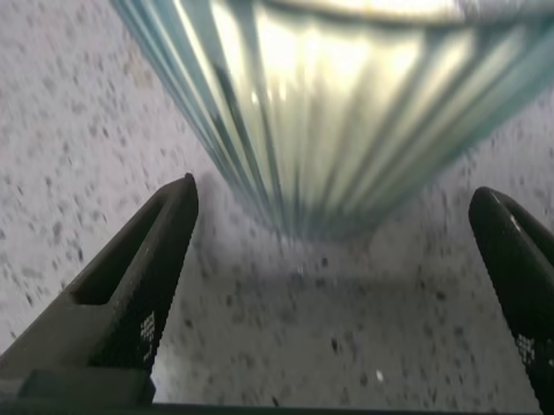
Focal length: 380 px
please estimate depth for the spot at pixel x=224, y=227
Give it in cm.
Somewhere near 13.5 cm.
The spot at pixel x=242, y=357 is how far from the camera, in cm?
Roughly 12.2 cm.
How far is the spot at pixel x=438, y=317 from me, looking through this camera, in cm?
Its depth is about 12.4 cm.
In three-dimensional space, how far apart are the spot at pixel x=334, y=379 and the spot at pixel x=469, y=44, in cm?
~14.9 cm
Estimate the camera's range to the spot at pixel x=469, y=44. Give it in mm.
159 mm or so.
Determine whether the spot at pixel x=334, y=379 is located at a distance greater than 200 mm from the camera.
No.
